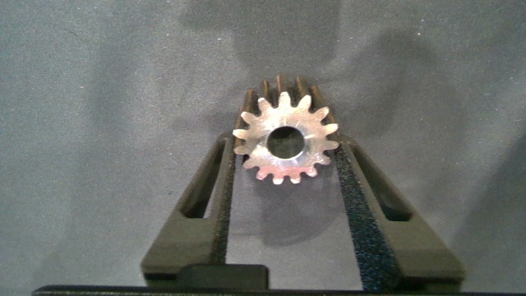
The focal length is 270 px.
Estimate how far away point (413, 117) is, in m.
0.127
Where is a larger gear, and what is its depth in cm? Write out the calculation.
Position in the image: (285, 116)
Edges: (242, 139), (326, 135)
Size in pixels = sqrt((326 - 242)**2 + (139 - 135)**2) = 84 px
Actual size ~ 3.3 cm
Depth = focal length * actual size / size in pixels = 270 * 3.3 / 84 = 10.6 cm
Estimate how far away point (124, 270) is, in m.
0.186
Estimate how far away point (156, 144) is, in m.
0.134
